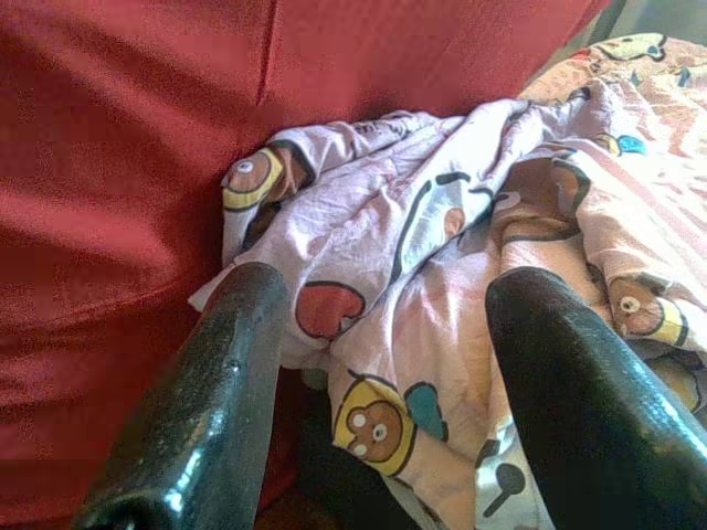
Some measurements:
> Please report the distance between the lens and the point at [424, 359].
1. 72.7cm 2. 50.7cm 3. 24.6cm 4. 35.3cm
4
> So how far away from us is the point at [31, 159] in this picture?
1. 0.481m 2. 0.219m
2
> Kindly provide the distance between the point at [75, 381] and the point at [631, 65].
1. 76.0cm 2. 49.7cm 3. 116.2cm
3
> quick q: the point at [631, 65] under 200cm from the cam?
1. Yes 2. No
1
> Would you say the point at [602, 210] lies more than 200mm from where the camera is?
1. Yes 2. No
1
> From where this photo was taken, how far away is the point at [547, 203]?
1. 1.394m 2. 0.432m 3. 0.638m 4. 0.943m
2
